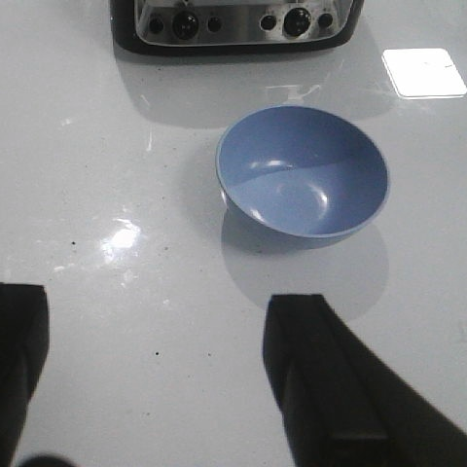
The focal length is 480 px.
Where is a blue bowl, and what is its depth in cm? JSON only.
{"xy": [303, 175], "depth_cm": 43.1}
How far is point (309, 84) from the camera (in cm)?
50.8
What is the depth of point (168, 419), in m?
0.324
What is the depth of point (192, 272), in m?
0.385
